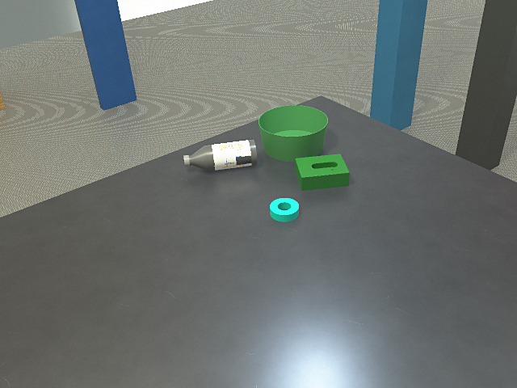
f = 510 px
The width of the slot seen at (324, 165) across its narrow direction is 2.6 cm.
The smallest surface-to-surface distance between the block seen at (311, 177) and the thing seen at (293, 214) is 6.5 cm.
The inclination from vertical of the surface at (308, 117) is 8°.
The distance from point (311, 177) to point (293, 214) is 12.9 cm.
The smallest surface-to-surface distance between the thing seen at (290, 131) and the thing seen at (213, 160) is 3.2 cm.
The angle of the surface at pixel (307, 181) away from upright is 1°.
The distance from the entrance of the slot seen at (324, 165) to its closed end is 1.5 cm.
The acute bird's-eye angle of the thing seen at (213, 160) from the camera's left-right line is 10°.
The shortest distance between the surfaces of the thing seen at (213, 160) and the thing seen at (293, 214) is 17.1 cm.
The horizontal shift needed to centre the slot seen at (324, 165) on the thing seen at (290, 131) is 18.5 cm.
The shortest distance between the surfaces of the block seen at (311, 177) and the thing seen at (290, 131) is 4.0 cm.
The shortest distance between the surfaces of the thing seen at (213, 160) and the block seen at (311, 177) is 9.8 cm.
